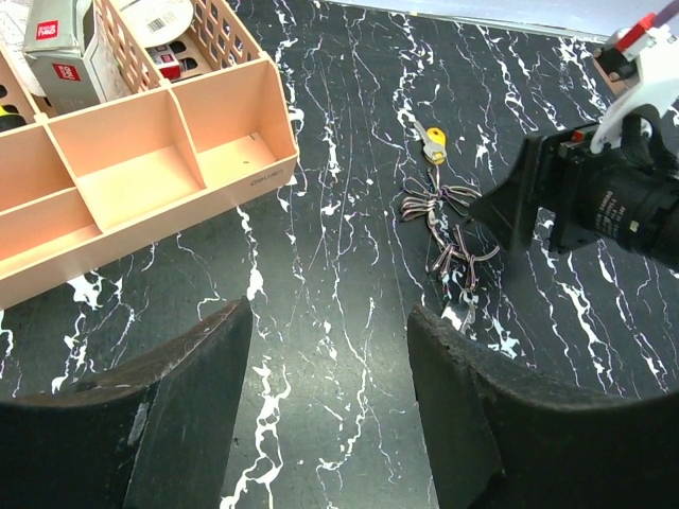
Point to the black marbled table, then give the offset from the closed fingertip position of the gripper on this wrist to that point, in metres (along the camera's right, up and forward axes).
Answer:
[350,265], offset (0.018, 0.011, 0.217)

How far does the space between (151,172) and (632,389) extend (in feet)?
1.551

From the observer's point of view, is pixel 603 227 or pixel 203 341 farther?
pixel 603 227

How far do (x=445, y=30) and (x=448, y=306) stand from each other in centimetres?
37.9

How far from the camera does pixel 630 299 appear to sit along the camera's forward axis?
43.3cm

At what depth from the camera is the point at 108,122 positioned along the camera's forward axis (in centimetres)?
27.9

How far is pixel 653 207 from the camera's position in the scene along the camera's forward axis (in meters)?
0.253

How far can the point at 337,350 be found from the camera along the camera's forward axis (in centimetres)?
33.4

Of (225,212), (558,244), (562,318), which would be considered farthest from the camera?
(562,318)

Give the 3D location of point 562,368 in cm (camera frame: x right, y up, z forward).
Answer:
(21.3, -10.3, 37.9)

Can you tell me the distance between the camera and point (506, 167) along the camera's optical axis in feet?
1.522

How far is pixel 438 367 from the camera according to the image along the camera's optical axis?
0.104m

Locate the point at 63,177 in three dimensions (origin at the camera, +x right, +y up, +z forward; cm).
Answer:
(-18.9, 5.6, 29.0)

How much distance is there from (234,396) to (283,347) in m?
0.201

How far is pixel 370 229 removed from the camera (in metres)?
0.386

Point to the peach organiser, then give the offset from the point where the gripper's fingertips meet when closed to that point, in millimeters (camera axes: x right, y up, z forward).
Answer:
(159,180), offset (-133, 79, 174)

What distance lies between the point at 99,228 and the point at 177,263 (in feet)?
0.211

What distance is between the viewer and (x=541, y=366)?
1.230 ft

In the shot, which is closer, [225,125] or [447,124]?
[225,125]
